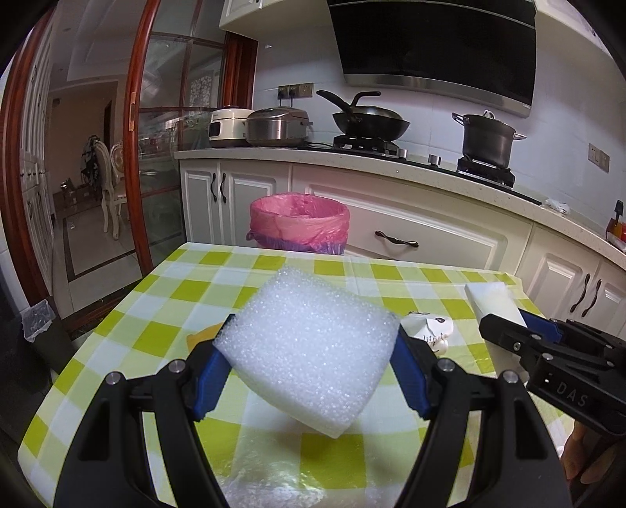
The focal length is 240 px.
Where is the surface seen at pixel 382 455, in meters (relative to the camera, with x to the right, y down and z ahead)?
(0.063, 0.178, 0.155)

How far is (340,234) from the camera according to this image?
0.549m

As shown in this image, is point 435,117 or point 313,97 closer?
point 435,117

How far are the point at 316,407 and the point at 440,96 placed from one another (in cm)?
126.5

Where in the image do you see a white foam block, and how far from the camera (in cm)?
(309, 340), 8.5 cm

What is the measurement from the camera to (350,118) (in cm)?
73.1

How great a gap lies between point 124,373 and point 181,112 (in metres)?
1.496

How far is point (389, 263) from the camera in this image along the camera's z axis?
494mm

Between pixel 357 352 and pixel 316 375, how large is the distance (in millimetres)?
17

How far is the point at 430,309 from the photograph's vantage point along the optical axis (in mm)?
355

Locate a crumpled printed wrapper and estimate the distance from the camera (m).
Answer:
(431, 332), 0.248 m

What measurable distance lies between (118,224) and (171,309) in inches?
95.66

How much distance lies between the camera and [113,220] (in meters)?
1.846

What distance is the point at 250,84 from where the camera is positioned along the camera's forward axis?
130.7cm

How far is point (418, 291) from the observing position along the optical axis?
1.322ft

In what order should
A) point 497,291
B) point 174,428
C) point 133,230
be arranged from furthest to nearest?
point 133,230 > point 497,291 > point 174,428

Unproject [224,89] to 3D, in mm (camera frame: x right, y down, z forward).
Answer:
(-584, -1129, 1254)

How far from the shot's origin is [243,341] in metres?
0.084
